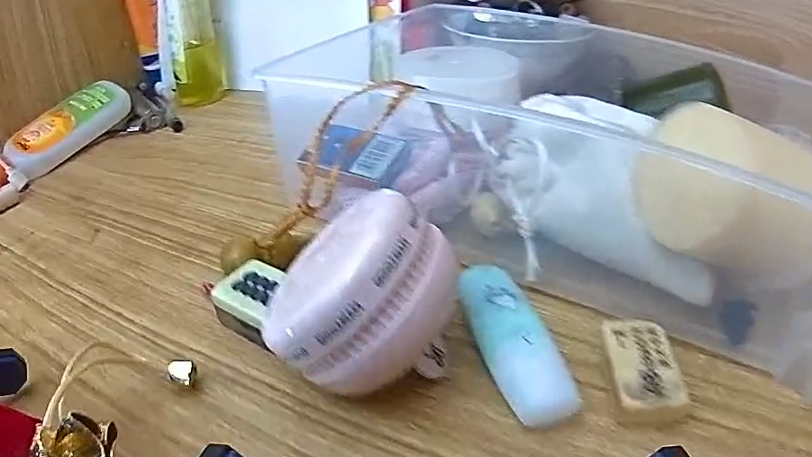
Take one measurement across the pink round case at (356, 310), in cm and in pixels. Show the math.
Actual span ≈ 5.6 cm
Opposite edges: (305, 377), (427, 220)
Apparent span = √((427 - 305)² + (377 - 220)²) = 199 px
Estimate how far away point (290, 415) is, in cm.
17.5
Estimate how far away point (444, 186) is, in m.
0.211
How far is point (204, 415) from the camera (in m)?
0.174
